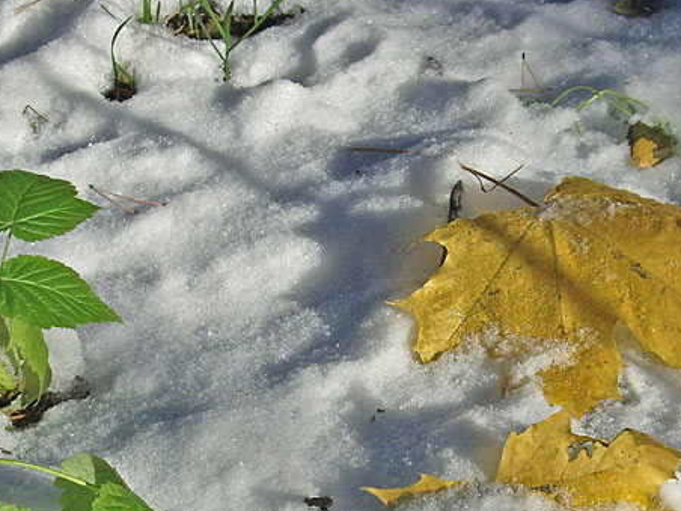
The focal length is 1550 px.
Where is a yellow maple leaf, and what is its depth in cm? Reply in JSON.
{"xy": [597, 287], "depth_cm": 65.2}
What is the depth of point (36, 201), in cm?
57.9
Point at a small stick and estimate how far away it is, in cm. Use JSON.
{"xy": [500, 183], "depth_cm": 70.2}
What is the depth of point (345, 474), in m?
0.62
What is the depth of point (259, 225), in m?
0.71
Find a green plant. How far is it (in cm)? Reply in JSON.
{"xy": [607, 97], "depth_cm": 76.1}
